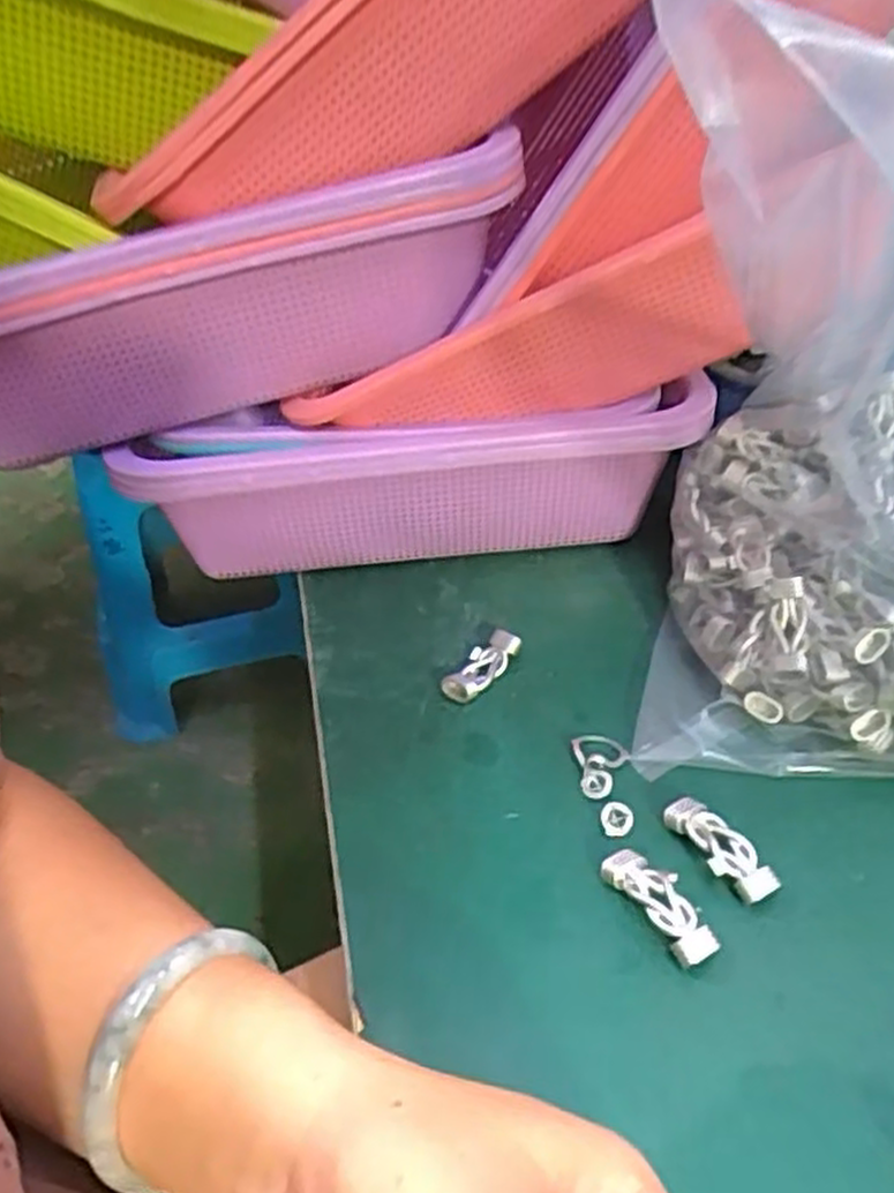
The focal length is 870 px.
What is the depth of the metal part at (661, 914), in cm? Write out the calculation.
Edges: (615, 851), (710, 958)
Actual span ≈ 5.0 cm
Span in pixels = √((710 - 615)² + (958 - 851)²) = 143 px
Distance = focal length × actual span / span in pixels = 870 × 5.0 / 143 = 30.4 cm
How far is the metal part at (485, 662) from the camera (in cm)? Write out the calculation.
Edges: (448, 700), (514, 634)
Actual span ≈ 4.4 cm
Span in pixels = √((514 - 448)² + (700 - 634)²) = 93 px
Distance = focal length × actual span / span in pixels = 870 × 4.4 / 93 = 41.2 cm
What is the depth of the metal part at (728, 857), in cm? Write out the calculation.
Edges: (674, 801), (770, 895)
Actual span ≈ 4.9 cm
Span in pixels = √((770 - 674)² + (895 - 801)²) = 134 px
Distance = focal length × actual span / span in pixels = 870 × 4.9 / 134 = 31.8 cm
